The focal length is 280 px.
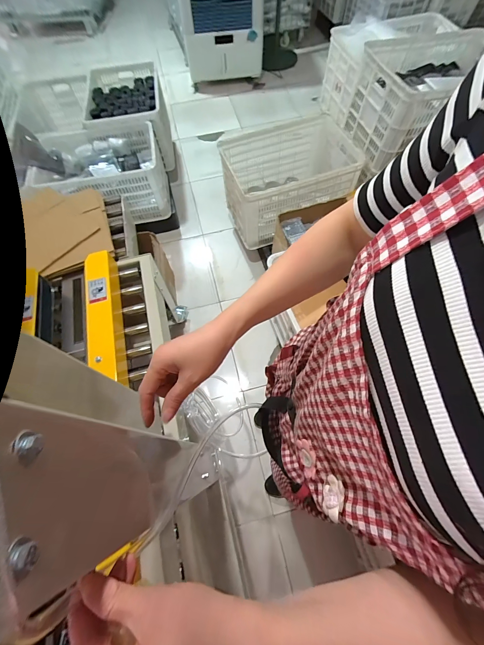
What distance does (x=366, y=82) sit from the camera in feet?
4.017

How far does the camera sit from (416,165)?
8.56 inches

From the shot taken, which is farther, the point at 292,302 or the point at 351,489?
the point at 292,302

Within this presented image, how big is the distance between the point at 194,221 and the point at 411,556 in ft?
6.059

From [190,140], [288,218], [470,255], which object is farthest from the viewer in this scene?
[190,140]

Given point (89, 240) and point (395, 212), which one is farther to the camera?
point (89, 240)

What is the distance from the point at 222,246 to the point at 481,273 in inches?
64.88

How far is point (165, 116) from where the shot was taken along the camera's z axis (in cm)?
167.8

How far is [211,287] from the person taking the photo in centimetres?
156.5

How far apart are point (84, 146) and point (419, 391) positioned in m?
1.969

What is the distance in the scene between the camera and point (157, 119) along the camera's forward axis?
158.2 centimetres

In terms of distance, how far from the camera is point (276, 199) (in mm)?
1317

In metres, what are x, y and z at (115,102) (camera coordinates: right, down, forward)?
(-0.751, -1.304, 1.658)

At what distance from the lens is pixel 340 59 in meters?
1.543

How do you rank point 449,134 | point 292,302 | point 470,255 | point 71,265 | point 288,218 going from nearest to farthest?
1. point 470,255
2. point 449,134
3. point 292,302
4. point 71,265
5. point 288,218

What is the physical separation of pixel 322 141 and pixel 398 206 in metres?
1.553

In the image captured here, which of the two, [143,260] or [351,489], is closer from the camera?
[351,489]

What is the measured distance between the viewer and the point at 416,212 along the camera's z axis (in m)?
0.167

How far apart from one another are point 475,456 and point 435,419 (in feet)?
0.066

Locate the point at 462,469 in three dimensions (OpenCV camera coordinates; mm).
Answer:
(102, 68, 130)

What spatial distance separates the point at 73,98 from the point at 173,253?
4.388 feet

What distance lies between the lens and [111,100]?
1671mm

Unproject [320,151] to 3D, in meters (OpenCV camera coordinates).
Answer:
(0.430, -0.932, 1.528)
